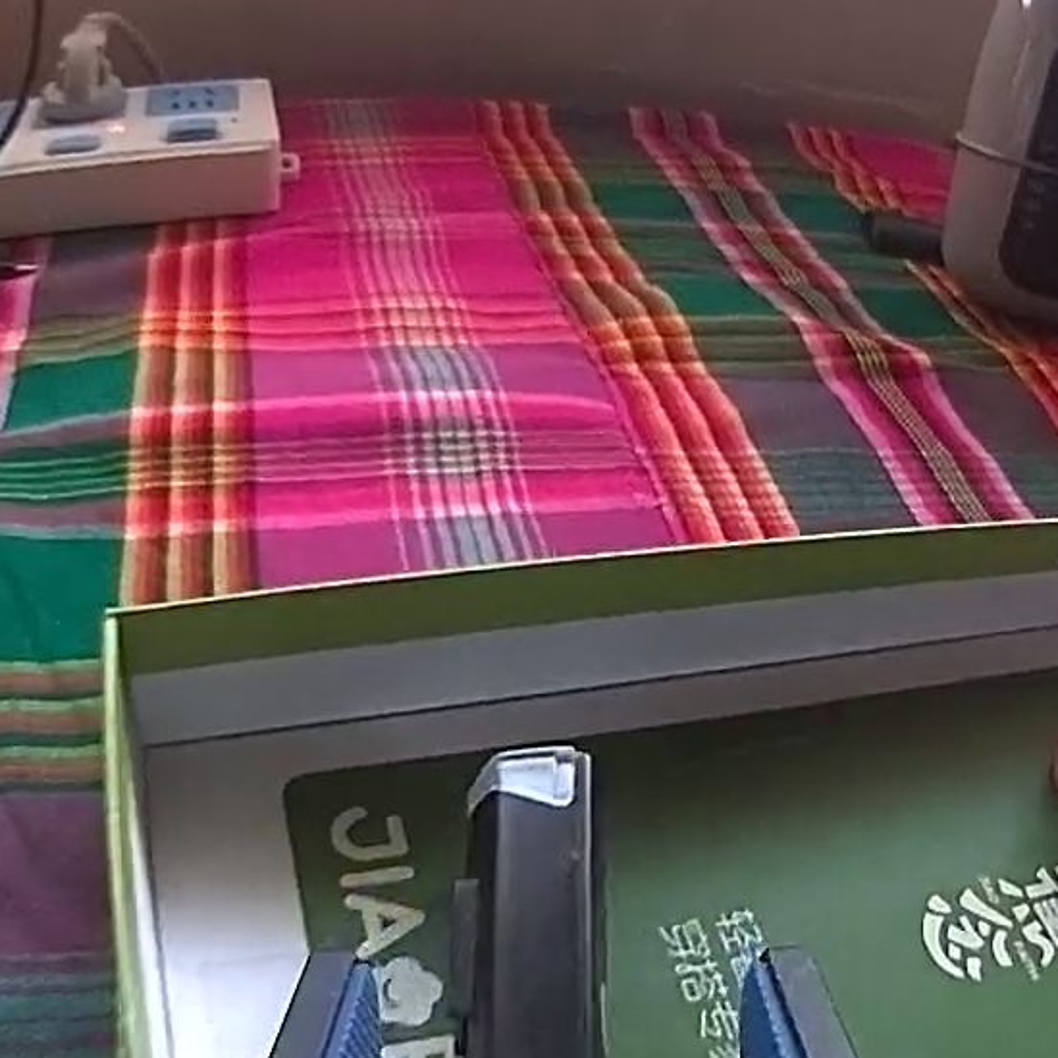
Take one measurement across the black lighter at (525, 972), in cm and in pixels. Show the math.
Actual size ~ 1.9 cm
Edges: (469, 974), (606, 971)
Apparent size = sqrt((606 - 469)**2 + (974 - 971)**2) = 137 px
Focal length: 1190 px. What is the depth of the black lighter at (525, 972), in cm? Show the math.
Distance = focal length * actual size / apparent size = 1190 * 1.9 / 137 = 16.5 cm
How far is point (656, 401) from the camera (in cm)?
32.0
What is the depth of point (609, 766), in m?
0.226
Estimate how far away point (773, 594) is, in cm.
23.3
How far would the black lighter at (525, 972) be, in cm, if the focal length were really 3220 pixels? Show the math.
Distance = focal length * actual size / apparent size = 3220 * 1.9 / 137 = 44.7 cm
